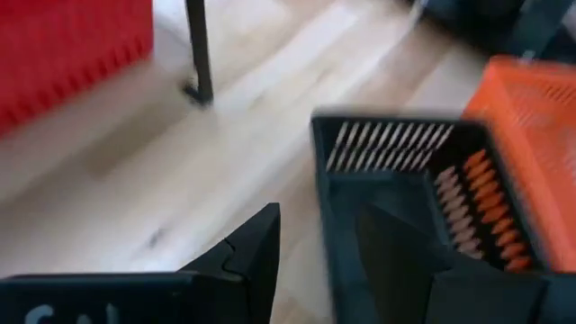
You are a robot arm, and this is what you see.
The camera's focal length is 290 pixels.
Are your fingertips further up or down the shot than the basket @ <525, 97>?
down
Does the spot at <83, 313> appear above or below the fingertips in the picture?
below
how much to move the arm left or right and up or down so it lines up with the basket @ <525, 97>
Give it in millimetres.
168 millimetres to the right and 29 millimetres up
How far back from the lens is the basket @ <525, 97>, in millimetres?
219 millimetres
